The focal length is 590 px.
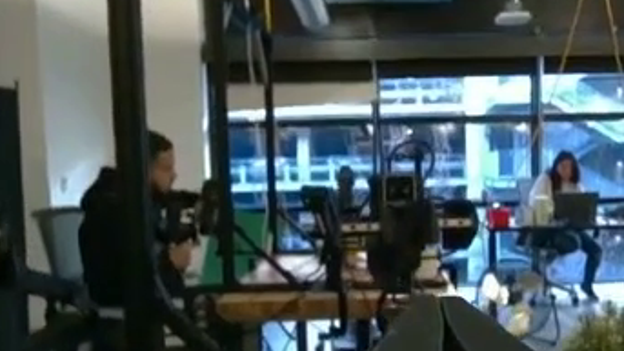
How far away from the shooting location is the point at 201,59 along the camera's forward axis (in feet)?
15.37

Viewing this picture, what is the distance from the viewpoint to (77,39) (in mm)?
4280

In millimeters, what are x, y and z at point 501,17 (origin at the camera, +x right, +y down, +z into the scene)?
(1404, -1172, 4344)

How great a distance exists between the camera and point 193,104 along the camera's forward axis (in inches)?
182.28

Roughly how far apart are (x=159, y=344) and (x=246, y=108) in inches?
154.16

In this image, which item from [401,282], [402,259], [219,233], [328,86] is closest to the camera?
[402,259]

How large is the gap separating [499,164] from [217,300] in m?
3.41

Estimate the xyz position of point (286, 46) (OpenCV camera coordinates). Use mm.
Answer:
(-187, -1048, 5037)

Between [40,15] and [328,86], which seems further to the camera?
[328,86]

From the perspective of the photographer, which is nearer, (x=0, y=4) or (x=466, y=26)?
(x=0, y=4)

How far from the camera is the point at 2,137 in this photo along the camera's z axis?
355.1cm

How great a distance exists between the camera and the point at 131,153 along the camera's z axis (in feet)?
2.73

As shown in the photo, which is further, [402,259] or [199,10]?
[199,10]

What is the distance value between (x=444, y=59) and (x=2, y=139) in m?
3.16

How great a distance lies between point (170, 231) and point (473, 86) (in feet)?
10.79

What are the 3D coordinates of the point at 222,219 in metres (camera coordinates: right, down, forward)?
(-0.329, 0.169, 2.308)

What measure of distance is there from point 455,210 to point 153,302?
437 mm

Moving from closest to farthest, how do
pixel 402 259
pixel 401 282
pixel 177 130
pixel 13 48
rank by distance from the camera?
1. pixel 402 259
2. pixel 401 282
3. pixel 13 48
4. pixel 177 130

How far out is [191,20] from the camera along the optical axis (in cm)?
473.5

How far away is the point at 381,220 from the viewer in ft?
2.34

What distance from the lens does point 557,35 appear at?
15.453 ft

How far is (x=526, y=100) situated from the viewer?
15.460ft

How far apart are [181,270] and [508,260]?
9.843ft
